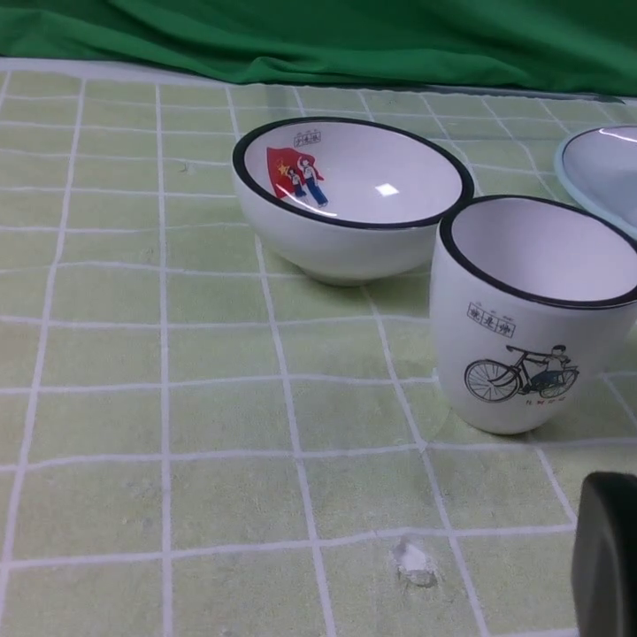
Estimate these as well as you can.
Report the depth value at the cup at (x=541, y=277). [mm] ~325 mm
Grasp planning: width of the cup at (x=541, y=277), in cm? ~6.8 cm
